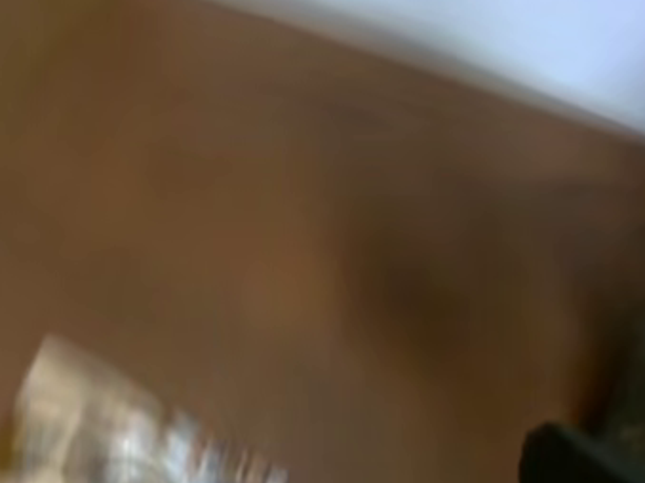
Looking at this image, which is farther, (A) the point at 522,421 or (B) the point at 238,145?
(B) the point at 238,145

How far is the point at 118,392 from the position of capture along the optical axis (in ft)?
1.62

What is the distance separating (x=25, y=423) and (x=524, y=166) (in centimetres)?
50.2

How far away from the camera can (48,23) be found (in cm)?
62.9

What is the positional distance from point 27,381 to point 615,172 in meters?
0.56

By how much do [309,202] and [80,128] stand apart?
0.815 ft

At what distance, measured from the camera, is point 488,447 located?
1.658ft

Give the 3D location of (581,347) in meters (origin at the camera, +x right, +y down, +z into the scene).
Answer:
(0.207, 0.086, 0.547)

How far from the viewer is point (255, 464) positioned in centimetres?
48.1

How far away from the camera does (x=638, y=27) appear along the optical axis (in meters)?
0.57

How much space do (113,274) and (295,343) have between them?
0.575ft

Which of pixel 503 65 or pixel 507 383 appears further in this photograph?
pixel 503 65

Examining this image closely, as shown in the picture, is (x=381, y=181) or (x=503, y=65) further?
(x=503, y=65)

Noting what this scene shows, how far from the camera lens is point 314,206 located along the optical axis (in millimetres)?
585

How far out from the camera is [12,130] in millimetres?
599

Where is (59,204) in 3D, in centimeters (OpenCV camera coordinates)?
(-25.4, -3.6, 56.6)

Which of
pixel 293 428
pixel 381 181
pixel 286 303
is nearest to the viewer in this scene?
pixel 293 428

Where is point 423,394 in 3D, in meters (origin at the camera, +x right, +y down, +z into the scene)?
(0.078, 0.123, 0.519)

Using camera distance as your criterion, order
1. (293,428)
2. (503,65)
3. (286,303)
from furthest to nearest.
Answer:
(503,65), (286,303), (293,428)

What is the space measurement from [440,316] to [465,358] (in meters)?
0.04

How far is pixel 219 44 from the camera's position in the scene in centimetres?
66.4

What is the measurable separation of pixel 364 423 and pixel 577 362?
18.1 centimetres

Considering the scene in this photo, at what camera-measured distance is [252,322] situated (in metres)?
0.53
